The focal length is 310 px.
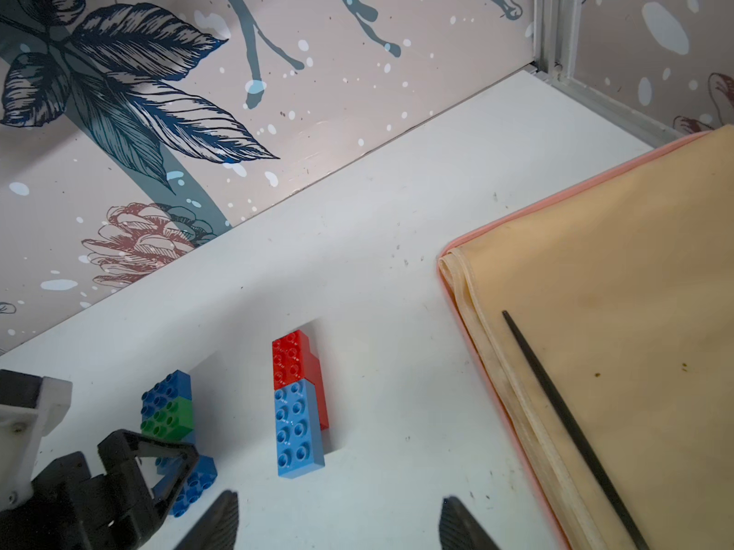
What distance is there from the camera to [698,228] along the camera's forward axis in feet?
0.844

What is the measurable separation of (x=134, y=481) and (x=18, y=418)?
0.089m

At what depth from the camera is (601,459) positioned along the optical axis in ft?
0.671

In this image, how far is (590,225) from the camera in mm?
288

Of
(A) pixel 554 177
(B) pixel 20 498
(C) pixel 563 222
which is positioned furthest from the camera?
(A) pixel 554 177

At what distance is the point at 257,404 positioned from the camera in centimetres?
31.5

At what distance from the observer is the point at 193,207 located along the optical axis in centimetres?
52.9

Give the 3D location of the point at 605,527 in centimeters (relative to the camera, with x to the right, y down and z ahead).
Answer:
(13.3, 13.3, 18.8)

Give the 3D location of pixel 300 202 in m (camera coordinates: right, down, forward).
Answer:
(-0.109, -0.109, 0.488)

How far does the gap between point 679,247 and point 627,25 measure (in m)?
0.280

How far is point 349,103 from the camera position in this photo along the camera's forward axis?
1.590 ft

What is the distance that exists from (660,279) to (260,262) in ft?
1.380

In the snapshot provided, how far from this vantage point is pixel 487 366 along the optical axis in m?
0.253

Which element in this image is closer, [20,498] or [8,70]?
[20,498]

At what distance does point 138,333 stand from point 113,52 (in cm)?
36.9

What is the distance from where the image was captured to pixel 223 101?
44.3 centimetres

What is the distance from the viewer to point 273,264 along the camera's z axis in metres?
0.428

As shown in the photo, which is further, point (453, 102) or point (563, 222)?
point (453, 102)

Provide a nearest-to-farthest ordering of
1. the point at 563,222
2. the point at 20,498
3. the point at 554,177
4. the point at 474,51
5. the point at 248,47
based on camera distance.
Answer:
the point at 20,498 < the point at 563,222 < the point at 554,177 < the point at 248,47 < the point at 474,51

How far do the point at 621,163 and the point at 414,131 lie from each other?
257 millimetres

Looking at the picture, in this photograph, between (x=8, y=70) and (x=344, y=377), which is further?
(x=8, y=70)

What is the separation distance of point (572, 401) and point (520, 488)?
0.066m

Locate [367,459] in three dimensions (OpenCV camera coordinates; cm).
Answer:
(-0.1, 14.0, 25.4)
